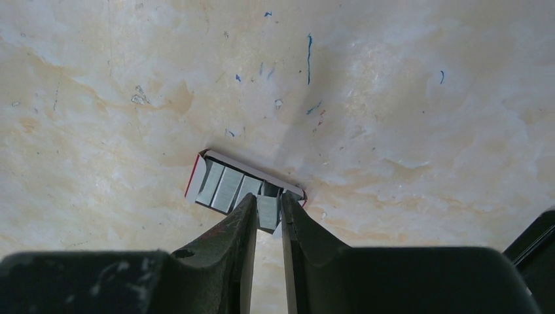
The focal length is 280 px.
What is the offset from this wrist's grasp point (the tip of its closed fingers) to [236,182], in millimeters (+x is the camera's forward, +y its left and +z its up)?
(30, 22, 6)

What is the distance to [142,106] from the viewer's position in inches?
6.65

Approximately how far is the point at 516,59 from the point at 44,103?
0.862 feet

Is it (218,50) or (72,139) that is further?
(72,139)

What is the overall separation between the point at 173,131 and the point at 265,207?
7.4cm

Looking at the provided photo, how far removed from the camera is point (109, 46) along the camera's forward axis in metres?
0.152

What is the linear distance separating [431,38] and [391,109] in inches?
1.47

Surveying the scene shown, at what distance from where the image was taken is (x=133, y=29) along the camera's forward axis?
0.146 meters

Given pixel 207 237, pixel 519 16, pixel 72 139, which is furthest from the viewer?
pixel 72 139

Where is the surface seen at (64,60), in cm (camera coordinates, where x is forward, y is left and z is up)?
(16.0, 12.2, 5.6)

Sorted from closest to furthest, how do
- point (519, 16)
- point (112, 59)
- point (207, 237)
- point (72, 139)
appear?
point (207, 237) → point (519, 16) → point (112, 59) → point (72, 139)

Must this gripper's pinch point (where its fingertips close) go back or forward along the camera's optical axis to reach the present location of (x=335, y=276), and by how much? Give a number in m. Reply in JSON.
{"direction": "back", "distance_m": 0.107}

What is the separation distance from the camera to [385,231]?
195 mm

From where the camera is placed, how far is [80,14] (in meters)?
0.145

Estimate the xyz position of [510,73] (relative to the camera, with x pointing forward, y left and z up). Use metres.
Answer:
(0.134, -0.111, 0.041)

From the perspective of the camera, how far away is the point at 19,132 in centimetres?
19.1

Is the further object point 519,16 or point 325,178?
point 325,178

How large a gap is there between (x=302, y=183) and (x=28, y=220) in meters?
0.240

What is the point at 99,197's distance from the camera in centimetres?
21.5

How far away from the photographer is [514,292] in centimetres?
3.1

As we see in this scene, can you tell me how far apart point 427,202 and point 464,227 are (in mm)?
34

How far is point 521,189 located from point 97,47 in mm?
256

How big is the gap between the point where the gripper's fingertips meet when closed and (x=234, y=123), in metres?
0.050

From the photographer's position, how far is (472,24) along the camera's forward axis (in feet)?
0.413

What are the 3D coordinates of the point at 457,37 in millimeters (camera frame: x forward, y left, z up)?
(129, -83, 56)

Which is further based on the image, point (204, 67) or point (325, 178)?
point (325, 178)

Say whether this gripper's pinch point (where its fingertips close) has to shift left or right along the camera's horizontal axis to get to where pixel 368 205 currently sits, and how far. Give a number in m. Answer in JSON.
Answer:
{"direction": "right", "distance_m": 0.063}
